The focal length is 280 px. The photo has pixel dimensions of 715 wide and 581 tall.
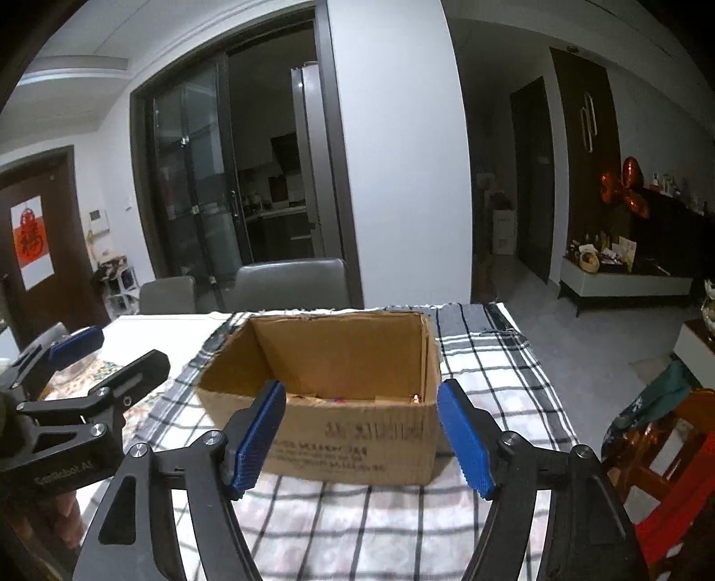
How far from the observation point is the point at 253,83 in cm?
235.9

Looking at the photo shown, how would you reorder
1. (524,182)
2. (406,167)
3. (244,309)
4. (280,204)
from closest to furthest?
(244,309) < (406,167) < (524,182) < (280,204)

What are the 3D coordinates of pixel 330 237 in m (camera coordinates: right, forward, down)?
(-0.174, 1.525, -0.403)

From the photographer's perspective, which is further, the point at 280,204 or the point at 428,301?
the point at 280,204

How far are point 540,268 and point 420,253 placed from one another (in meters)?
1.899

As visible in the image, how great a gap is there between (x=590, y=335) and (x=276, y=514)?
216.3 cm

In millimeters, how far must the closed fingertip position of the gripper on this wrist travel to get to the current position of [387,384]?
251

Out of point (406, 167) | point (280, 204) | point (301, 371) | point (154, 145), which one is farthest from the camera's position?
point (280, 204)

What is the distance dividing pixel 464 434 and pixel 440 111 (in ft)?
4.524

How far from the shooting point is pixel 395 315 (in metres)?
0.321

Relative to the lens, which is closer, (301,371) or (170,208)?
(301,371)

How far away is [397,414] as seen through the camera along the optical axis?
197mm

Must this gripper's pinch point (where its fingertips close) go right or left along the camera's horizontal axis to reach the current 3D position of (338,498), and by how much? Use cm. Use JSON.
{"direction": "left", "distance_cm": 2.7}

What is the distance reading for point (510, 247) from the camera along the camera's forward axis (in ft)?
10.034

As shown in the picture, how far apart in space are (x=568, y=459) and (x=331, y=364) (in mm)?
323

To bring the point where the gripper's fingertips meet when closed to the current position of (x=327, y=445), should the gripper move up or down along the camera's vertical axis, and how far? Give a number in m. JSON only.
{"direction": "down", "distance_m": 0.090}

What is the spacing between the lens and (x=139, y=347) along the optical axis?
24.21 inches

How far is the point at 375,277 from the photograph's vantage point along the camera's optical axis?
146.1cm

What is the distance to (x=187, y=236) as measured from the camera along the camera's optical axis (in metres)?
1.613

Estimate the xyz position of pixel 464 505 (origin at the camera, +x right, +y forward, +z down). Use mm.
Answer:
(112, 227, 214)

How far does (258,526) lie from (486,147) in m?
3.793

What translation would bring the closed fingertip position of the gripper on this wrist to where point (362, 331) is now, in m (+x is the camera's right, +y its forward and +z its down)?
(0.000, 0.207, -0.008)

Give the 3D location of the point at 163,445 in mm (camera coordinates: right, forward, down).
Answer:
(-318, 317, 222)

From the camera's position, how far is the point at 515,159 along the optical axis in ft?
8.471

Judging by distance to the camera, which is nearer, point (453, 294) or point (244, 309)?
point (244, 309)

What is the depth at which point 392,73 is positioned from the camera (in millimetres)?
947

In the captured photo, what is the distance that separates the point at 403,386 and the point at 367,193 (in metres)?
1.114
